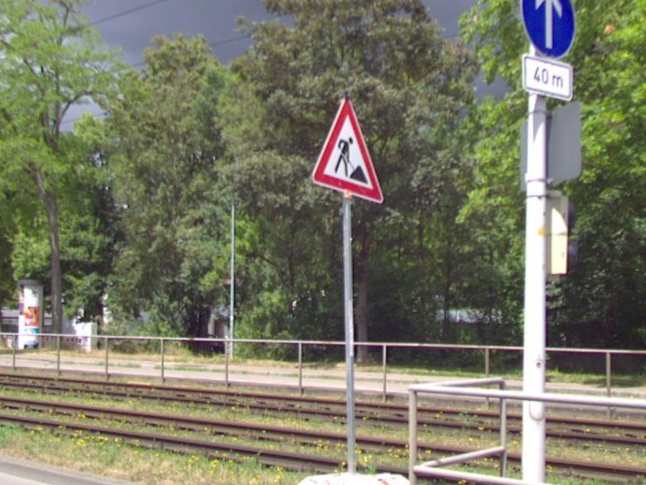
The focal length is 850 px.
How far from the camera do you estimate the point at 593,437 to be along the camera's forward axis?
10161 millimetres

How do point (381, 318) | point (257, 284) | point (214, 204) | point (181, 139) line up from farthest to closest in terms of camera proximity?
point (181, 139) → point (214, 204) → point (257, 284) → point (381, 318)

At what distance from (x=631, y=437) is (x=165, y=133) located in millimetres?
33447

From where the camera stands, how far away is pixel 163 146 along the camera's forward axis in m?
36.8

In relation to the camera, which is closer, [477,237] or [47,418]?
[47,418]

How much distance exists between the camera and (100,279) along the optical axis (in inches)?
1877

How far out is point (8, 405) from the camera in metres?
14.4

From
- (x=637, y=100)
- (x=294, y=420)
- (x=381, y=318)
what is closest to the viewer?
(x=294, y=420)

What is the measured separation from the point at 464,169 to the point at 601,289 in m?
7.41

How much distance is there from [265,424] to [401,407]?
266cm

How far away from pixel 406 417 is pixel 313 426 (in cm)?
232

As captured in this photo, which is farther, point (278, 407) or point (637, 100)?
point (637, 100)

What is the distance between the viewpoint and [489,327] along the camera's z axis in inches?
1243

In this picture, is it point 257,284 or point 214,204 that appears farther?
point 214,204

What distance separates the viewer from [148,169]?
3684 centimetres

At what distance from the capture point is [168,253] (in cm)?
3509

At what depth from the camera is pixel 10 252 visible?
5916 cm

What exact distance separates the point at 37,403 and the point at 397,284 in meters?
17.2

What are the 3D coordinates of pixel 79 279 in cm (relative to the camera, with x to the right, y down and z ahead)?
(-1369, 201, 4749)

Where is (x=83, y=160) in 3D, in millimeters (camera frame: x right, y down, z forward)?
(-13413, -4424, 47762)

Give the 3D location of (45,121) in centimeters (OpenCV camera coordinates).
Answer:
(-1184, -498, 3636)

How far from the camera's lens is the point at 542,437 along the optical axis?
10.6 m

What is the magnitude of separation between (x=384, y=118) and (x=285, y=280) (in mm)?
8224
